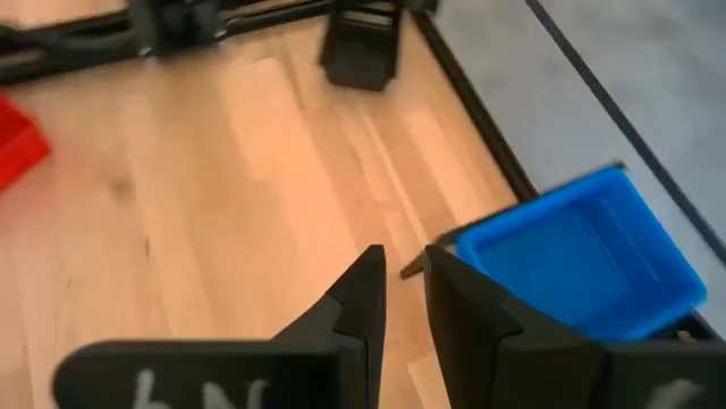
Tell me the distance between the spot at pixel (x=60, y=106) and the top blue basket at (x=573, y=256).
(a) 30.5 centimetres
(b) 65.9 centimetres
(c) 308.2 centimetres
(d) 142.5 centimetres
(b) 65.9 centimetres
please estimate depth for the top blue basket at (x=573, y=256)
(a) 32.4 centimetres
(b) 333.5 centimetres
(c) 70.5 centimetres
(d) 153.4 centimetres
(a) 32.4 centimetres
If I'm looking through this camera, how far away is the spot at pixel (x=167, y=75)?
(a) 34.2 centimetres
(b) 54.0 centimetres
(b) 54.0 centimetres
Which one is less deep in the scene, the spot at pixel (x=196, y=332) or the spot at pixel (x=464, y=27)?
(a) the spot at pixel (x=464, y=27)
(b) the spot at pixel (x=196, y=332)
(b) the spot at pixel (x=196, y=332)
